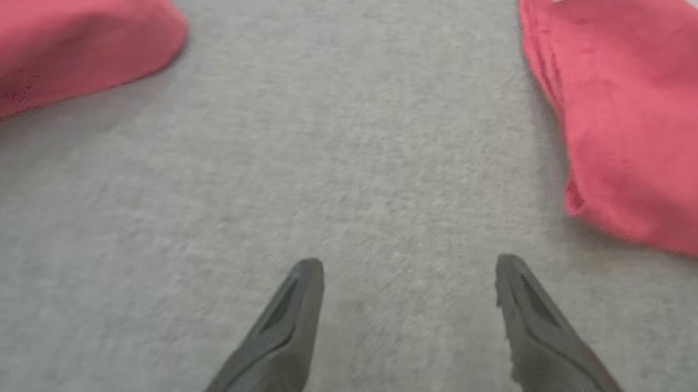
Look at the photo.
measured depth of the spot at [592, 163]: 0.117 metres
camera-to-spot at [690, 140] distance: 0.120 metres
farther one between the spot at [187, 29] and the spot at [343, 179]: the spot at [187, 29]
